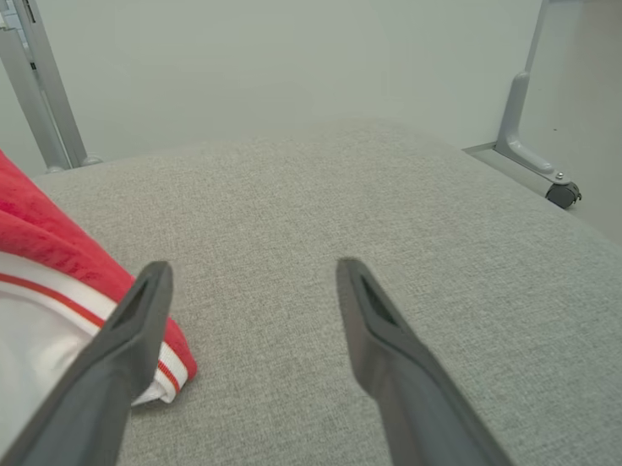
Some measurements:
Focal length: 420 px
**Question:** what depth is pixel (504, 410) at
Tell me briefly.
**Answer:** It's roughly 19.6 cm from the lens.

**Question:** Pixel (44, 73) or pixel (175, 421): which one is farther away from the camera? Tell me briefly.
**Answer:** Pixel (44, 73) is farther.

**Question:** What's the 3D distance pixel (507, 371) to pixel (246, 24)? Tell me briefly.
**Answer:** Looks like 64.6 cm.

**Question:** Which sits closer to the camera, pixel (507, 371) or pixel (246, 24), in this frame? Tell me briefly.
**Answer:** Pixel (507, 371) is nearer the lens.

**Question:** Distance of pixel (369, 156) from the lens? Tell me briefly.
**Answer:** Maybe 39.6 cm.

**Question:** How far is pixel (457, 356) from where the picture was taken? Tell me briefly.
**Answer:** Around 21.7 cm.

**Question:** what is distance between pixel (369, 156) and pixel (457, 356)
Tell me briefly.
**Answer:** I get 22.2 cm.

